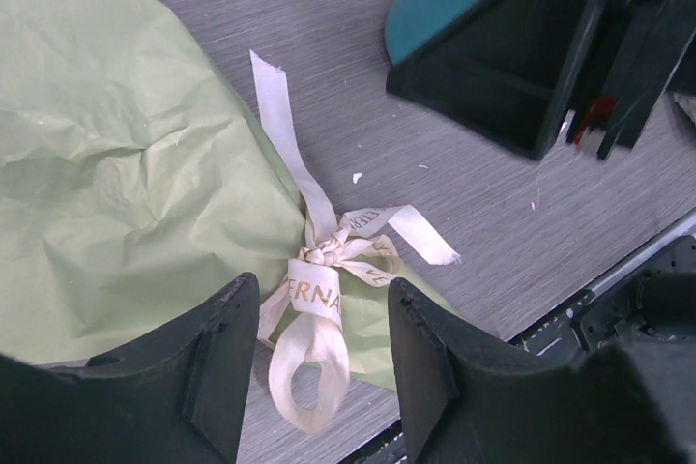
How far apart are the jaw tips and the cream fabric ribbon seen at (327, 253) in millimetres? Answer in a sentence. The gap between the jaw tips and the cream fabric ribbon seen at (327, 253) is about 85 millimeters.
